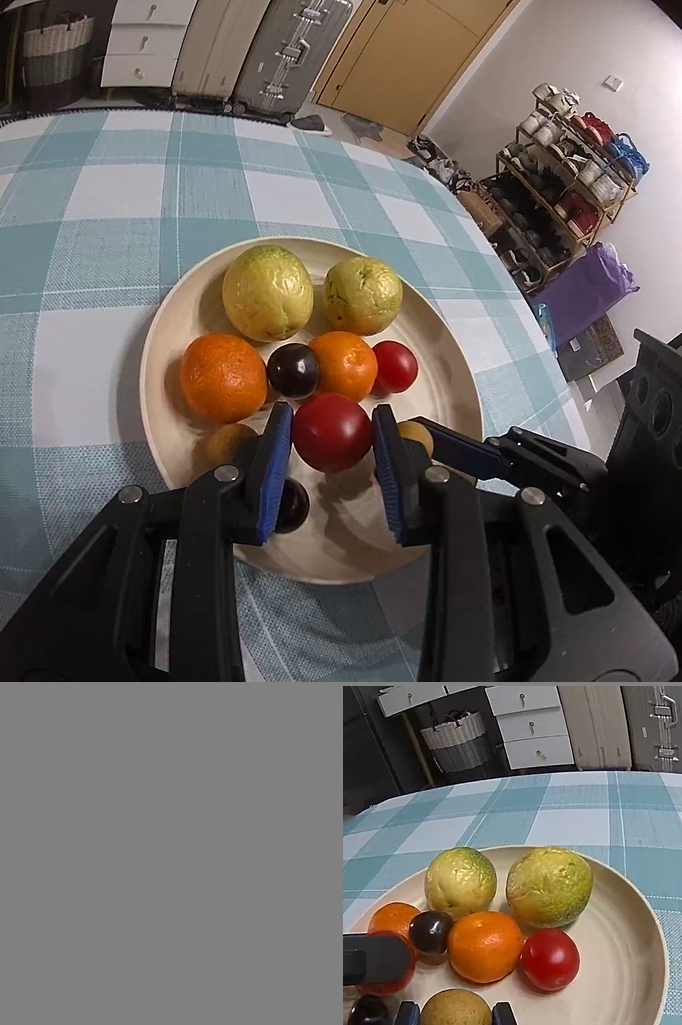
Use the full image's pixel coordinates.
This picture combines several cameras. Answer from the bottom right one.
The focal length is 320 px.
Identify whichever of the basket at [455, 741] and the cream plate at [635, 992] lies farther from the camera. The basket.
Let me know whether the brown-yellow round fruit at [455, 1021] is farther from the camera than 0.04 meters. Yes.
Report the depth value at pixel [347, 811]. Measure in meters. 2.169 meters.
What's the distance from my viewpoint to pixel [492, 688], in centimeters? 141.8 centimeters.
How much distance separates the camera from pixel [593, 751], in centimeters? 148.7 centimeters.
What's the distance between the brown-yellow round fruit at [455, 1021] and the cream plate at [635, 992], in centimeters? 8.8 centimeters.
